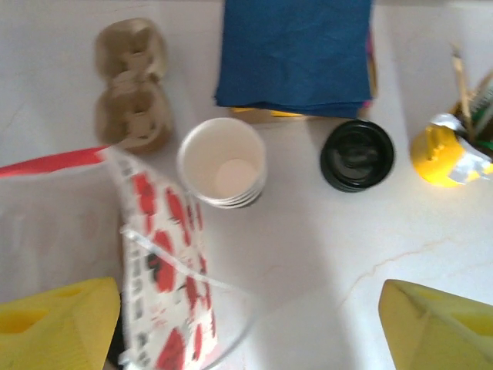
### how far do I still have to push forward to be even with the cardboard cup carrier
(in cm) Round it. Spell it out.
Thirty-nine centimetres

### Move the jaws to point at the cardboard cup carrier: how far each way (cm)? Round it. Spell it out.
Left: seventeen centimetres / up: zero centimetres

